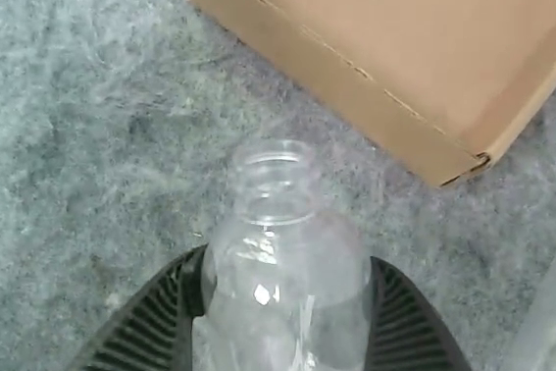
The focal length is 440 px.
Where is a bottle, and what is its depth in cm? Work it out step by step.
Position in the image: (286, 266)
Edge pixels: (203, 284), (370, 284)
Apparent size = 370 - 203 = 167 px
Actual size ≈ 4.5 cm
Distance = focal length × actual size / apparent size = 440 × 4.5 / 167 = 11.9 cm
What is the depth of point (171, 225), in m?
0.204
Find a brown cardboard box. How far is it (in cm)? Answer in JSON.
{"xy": [438, 53], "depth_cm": 21.1}
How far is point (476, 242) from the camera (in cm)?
20.0
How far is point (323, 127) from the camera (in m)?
0.209
